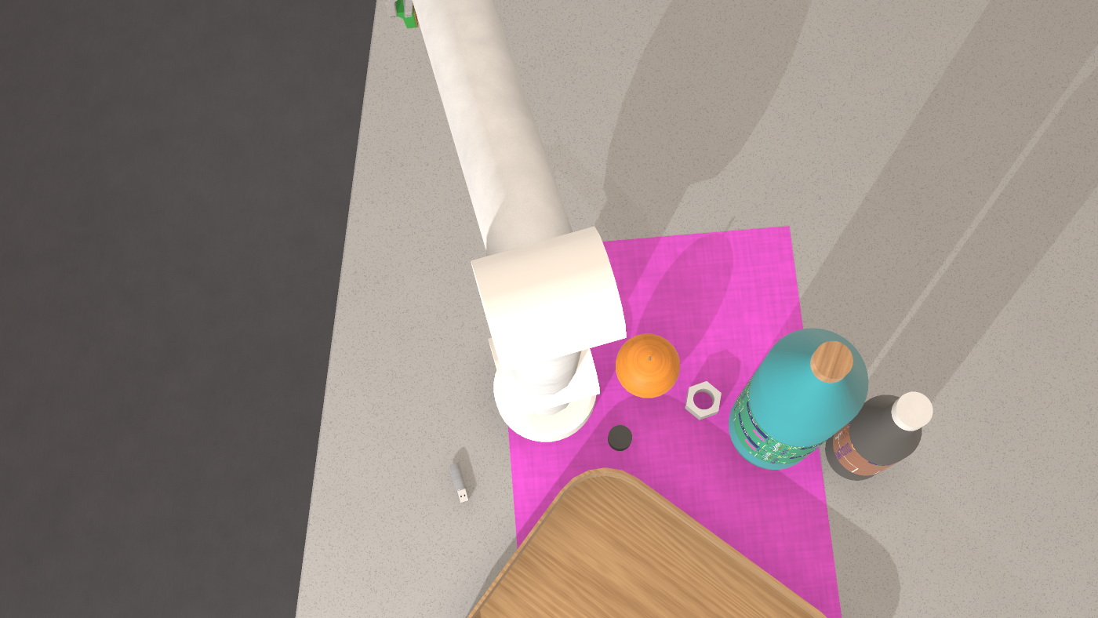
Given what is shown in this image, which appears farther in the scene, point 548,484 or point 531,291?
point 548,484

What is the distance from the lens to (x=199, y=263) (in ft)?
7.692

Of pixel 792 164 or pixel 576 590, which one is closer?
pixel 576 590

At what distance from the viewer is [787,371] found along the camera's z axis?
107.9cm

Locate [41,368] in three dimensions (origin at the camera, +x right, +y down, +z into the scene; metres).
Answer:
(-0.870, 0.103, 2.301)

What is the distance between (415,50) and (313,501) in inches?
19.27

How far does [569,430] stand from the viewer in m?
1.302

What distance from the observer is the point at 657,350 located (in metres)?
1.295

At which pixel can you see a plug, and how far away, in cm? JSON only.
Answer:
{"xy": [459, 481], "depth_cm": 131.4}

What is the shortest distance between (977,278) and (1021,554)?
0.278 metres

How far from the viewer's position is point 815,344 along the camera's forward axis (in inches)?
42.18

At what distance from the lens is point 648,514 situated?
1310 mm

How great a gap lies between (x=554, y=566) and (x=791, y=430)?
30.9cm

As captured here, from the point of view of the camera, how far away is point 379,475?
4.350 feet

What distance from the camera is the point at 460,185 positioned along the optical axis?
1400 mm

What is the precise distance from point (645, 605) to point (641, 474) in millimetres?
126

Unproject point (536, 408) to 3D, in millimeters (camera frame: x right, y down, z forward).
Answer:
(-11, 90, 1204)

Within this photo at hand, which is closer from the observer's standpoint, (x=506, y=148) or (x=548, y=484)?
(x=506, y=148)
